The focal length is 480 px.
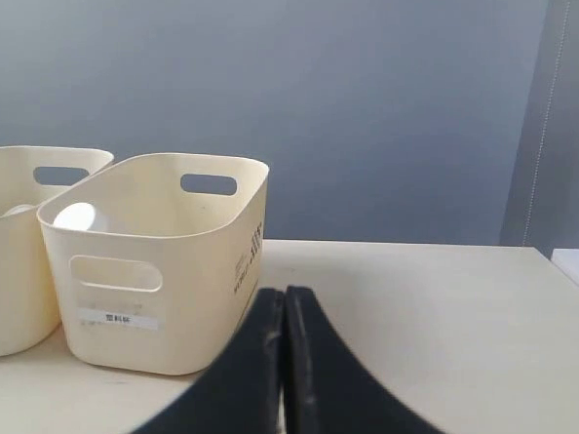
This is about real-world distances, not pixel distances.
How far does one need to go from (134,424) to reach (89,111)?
726mm

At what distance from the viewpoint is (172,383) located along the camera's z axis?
0.434m

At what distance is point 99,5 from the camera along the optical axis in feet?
2.865

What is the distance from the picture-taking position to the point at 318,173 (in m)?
1.008

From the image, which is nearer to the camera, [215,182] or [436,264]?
[436,264]

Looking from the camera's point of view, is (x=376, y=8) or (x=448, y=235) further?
(x=448, y=235)

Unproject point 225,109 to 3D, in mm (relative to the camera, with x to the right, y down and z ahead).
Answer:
(-128, -215, 953)

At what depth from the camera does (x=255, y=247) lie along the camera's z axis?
533 millimetres

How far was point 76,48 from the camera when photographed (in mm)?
903

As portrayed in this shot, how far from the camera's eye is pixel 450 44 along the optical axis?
0.919 meters

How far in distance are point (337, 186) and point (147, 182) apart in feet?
1.655

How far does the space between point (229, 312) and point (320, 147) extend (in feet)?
1.931

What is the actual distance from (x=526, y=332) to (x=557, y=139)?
0.587 metres

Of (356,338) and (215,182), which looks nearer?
(356,338)

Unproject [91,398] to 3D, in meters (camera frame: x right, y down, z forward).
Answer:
(-0.167, 0.152, 0.416)

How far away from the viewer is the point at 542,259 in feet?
2.299

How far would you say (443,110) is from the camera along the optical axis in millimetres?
967

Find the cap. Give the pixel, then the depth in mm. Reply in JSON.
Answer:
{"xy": [74, 217], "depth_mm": 409}
